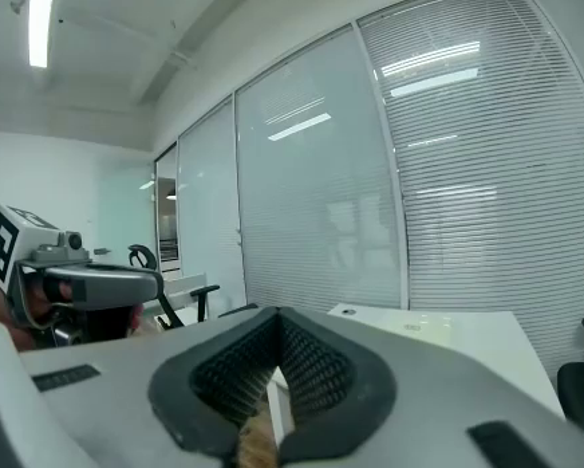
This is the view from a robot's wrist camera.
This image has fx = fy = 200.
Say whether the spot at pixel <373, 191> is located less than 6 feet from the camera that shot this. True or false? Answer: True.
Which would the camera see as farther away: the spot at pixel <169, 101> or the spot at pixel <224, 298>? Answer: spot at pixel <169, 101>
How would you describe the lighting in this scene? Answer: The scene is brightly lit, with ceiling lights reflected in the glass panels.
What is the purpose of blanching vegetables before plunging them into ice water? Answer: To cook them briefly and preserve colour
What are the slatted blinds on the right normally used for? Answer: Blocking light and providing privacy
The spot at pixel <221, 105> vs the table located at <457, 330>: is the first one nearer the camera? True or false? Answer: False.
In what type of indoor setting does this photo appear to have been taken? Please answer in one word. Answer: Office
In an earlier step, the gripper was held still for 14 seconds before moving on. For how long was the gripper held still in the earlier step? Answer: The gripper was held still for 14 seconds.
